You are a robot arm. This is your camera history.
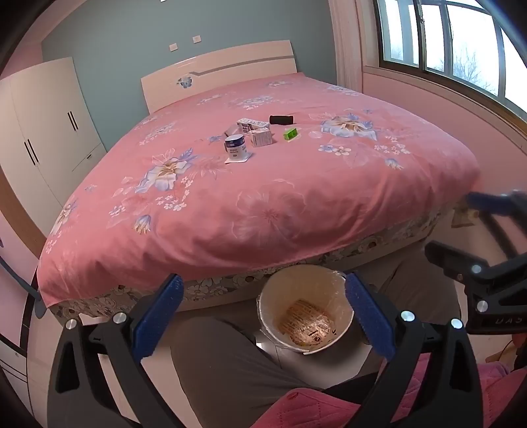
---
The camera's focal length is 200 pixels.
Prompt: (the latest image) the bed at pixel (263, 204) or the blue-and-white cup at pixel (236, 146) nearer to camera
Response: The bed.

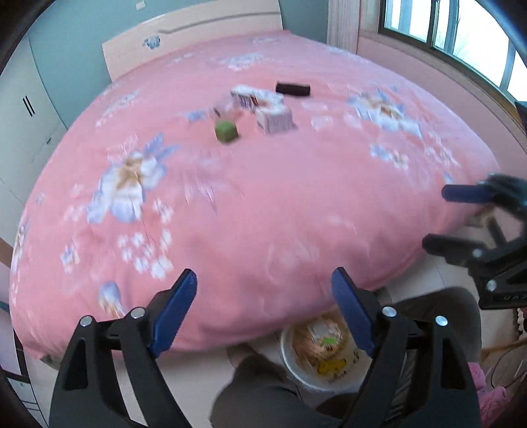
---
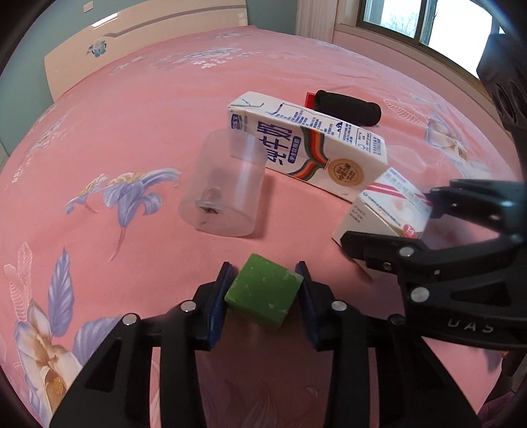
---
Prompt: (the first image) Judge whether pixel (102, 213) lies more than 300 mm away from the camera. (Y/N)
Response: Y.

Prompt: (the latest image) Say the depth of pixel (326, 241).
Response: Around 126 mm.

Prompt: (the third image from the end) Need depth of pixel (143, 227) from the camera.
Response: Around 386 mm.

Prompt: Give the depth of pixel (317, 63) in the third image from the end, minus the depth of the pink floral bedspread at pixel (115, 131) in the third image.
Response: 1642 mm.

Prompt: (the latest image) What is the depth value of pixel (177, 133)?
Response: Around 188 mm.

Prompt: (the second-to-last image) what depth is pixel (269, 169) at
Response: Around 292 mm.

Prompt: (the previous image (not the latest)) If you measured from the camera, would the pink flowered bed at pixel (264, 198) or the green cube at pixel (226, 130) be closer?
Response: The pink flowered bed.

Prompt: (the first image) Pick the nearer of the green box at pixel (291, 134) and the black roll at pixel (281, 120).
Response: The green box.

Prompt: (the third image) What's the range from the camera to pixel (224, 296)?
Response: Around 91 mm.

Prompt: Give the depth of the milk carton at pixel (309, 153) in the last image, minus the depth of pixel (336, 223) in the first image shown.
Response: -283 mm.

